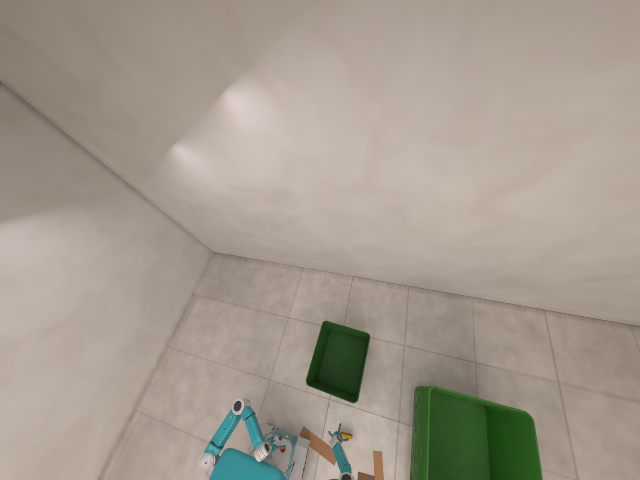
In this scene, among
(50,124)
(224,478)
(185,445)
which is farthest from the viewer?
(185,445)

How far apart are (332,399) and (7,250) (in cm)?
253.1

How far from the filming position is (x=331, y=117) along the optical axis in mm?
993

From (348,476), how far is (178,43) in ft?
7.485

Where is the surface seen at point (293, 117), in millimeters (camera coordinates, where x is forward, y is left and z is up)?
(1039, 120, 554)

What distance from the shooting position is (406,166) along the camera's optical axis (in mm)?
1120

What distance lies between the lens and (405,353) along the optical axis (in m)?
2.155

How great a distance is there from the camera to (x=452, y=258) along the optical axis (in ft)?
5.762

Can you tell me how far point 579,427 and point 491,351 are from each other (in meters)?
0.674

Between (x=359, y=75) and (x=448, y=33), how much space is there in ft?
0.919

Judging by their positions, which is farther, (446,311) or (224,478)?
(446,311)

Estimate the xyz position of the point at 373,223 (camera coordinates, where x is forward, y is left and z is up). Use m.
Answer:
(1.609, -0.375, 0.116)

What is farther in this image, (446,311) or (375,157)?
(446,311)

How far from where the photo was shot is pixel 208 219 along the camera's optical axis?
2239mm

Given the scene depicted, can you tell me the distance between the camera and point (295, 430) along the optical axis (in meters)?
2.007

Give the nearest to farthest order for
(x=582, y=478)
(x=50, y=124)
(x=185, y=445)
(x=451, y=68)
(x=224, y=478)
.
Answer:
(x=451, y=68) → (x=224, y=478) → (x=50, y=124) → (x=582, y=478) → (x=185, y=445)

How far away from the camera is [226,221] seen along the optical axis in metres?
2.177

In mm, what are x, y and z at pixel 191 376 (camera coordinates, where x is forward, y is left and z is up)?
(2373, 1328, -1410)

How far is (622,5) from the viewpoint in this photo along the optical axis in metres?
0.555

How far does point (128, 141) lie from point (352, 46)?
60.22 inches

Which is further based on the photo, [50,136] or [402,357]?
[402,357]

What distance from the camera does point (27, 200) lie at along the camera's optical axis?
4.749ft

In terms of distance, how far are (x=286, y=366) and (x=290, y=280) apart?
0.892 metres
